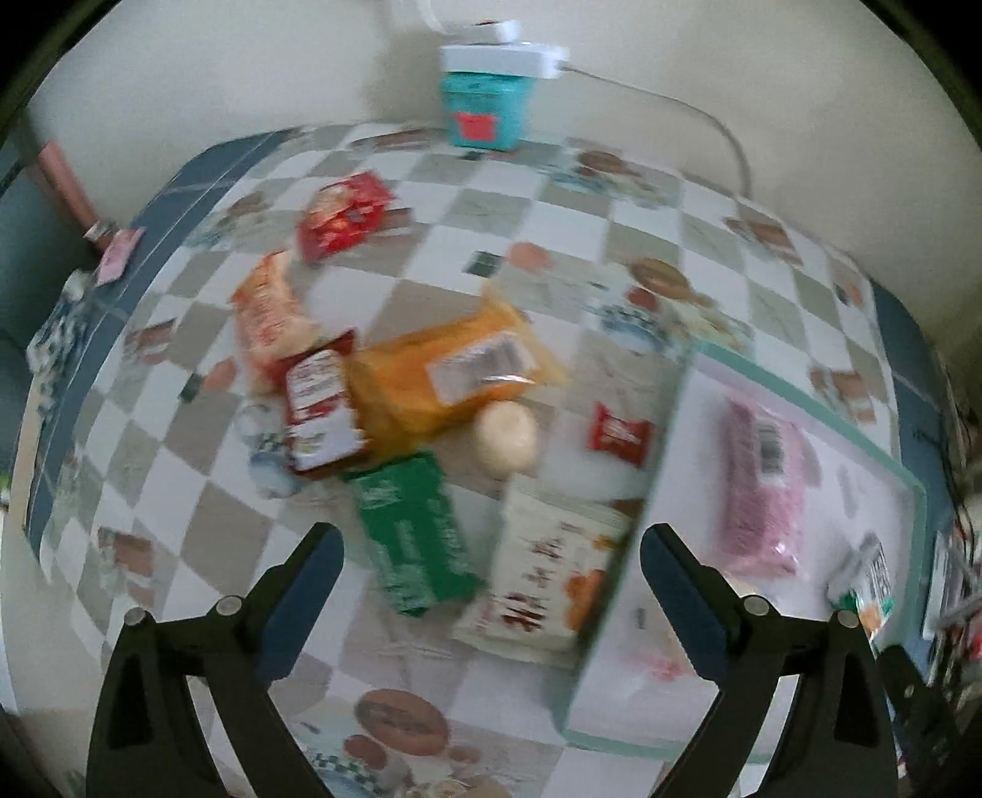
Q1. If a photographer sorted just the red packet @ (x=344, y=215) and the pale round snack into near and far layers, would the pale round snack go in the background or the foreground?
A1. the foreground

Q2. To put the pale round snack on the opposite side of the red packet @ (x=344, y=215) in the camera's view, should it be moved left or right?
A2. left

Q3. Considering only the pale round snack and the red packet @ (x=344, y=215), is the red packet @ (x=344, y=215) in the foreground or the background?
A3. the background

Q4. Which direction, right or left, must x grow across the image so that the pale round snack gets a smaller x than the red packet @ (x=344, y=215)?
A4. left

